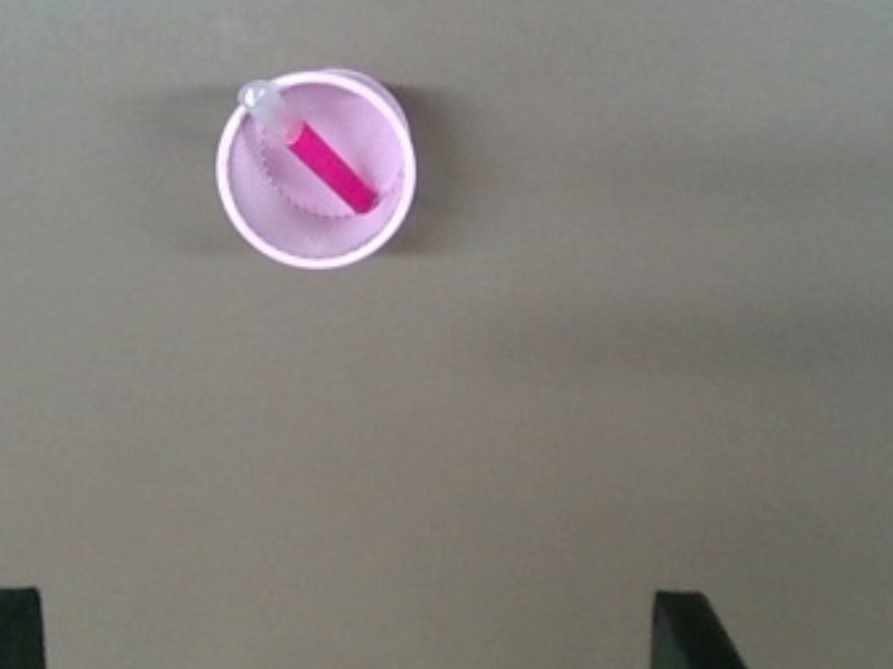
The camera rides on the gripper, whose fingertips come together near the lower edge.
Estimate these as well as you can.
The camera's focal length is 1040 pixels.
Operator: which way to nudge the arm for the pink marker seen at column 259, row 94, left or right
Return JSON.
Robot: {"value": "left"}
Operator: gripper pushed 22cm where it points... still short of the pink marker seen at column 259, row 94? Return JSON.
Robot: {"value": true}
